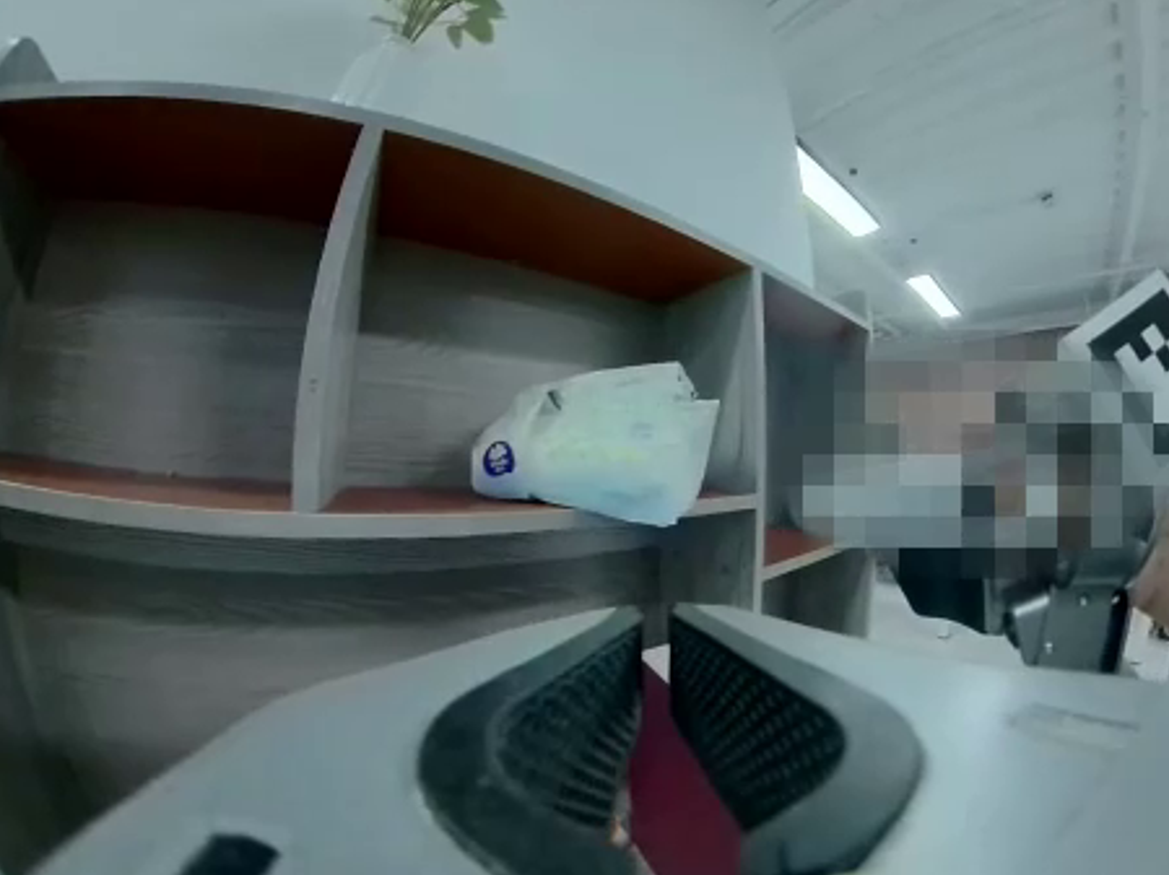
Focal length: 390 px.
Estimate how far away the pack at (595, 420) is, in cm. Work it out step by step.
Actual span: about 8.6 cm
Opposite edges: (580, 511), (605, 370)
Apparent span = sqrt((605 - 580)^2 + (511 - 370)^2) = 143 px
Depth = focal length * actual span / apparent span = 390 * 8.6 / 143 = 23.5 cm
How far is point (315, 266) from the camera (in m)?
0.237
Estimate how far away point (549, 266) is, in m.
0.341
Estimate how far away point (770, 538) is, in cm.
45.3
